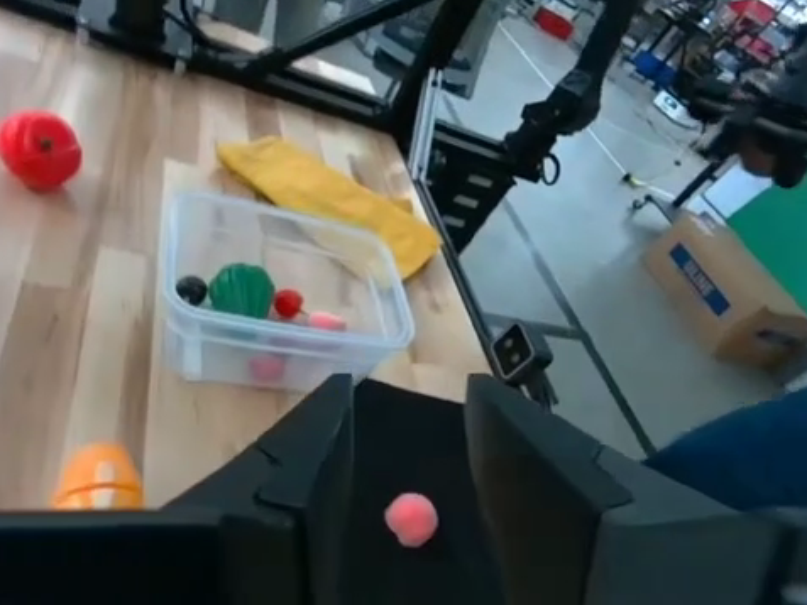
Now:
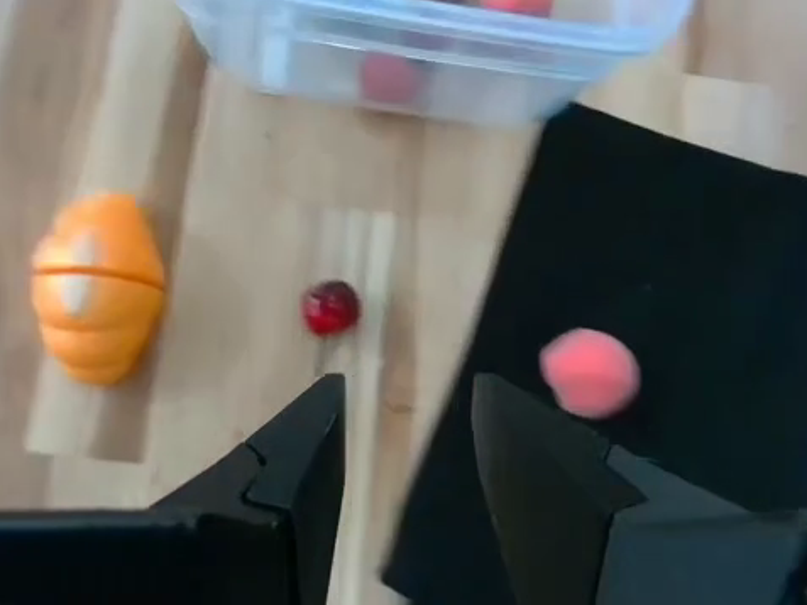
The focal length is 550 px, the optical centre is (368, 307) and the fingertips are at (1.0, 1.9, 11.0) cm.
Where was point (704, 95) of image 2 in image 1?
[423, 372]
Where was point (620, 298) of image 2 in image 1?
[417, 478]
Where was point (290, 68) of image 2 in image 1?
[203, 364]
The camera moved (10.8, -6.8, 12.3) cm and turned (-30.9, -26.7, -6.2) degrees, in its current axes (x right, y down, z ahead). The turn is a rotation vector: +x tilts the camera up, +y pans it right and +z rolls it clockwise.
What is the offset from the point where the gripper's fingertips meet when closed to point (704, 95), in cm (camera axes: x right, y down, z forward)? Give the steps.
Match in image 1: (423, 372)
Lens distortion: too large to triangulate
Estimated depth ≈ 26.0 cm
Right of the camera ≈ 16.1 cm
Down from the camera ≈ -10.2 cm
From the fingertips = (right, down, depth) - fingertips = (16.1, -10.2, 26.0) - (1.0, 1.9, 11.0) = (15.1, -12.1, 15.0) cm
Between the fingers? no
